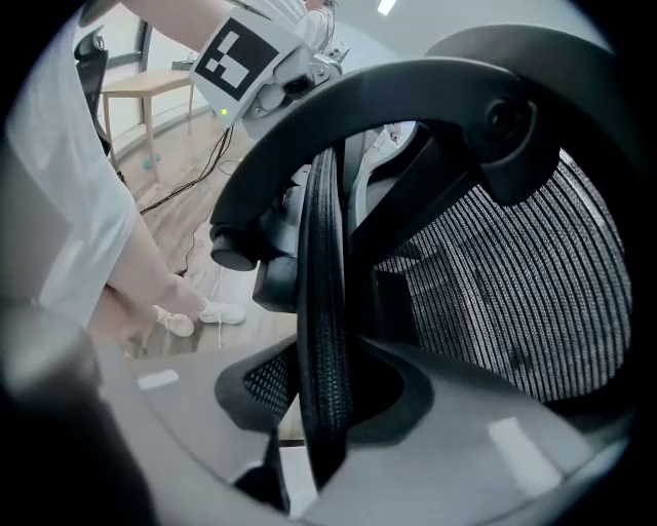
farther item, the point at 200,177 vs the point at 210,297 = The point at 200,177.
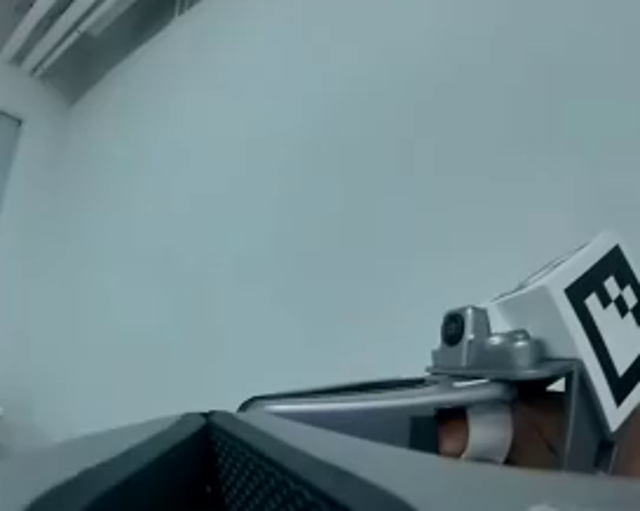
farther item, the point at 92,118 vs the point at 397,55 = The point at 92,118.
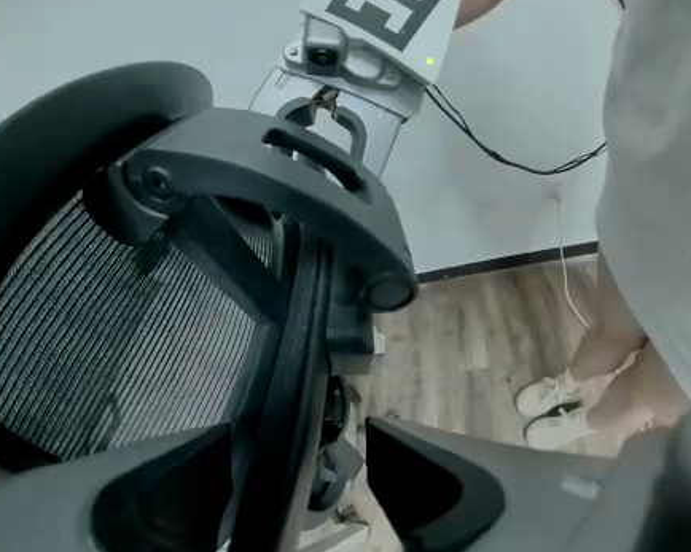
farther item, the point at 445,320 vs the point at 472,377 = The point at 445,320.
